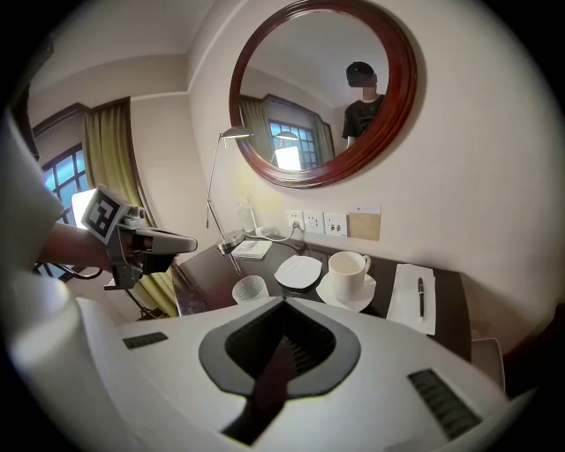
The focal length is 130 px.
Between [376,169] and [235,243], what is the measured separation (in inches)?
28.28

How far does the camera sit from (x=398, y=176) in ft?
0.901

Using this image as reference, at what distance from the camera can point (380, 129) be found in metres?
0.239

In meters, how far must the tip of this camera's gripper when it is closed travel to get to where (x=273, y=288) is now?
0.312

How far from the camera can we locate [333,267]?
11.85 inches

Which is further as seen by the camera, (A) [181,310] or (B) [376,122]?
(A) [181,310]

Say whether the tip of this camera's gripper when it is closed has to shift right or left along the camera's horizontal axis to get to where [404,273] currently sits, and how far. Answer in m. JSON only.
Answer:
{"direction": "right", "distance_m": 0.350}

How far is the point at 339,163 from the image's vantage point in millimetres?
355

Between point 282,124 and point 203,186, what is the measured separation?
3.628ft

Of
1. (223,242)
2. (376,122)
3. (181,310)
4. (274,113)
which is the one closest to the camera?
(376,122)

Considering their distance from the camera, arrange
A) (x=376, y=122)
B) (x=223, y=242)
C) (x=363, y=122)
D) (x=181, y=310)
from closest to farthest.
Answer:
(x=376, y=122) < (x=363, y=122) < (x=181, y=310) < (x=223, y=242)

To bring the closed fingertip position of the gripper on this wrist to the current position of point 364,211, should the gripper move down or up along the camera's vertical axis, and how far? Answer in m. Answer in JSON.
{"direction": "up", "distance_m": 0.107}

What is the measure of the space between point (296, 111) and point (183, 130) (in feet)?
4.175

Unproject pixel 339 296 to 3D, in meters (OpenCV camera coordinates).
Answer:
(0.134, 0.163, 0.287)

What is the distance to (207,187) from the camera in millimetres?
1208

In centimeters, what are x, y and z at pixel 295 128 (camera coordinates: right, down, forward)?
(4.0, -35.4, 40.3)

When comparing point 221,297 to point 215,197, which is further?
point 215,197

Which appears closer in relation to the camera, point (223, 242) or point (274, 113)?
point (274, 113)

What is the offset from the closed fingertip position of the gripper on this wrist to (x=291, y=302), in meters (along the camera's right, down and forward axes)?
(0.013, 0.005, -0.011)

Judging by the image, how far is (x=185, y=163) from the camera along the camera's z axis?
1.015m

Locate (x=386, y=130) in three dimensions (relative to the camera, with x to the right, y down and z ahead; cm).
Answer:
(24.9, -24.0, 23.1)

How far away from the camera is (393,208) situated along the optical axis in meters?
0.317

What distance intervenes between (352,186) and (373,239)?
189 millimetres

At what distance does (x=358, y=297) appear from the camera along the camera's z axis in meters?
0.279

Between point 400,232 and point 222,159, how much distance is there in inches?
41.55

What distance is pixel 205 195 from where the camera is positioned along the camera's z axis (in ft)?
3.969

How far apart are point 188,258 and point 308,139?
139.1cm
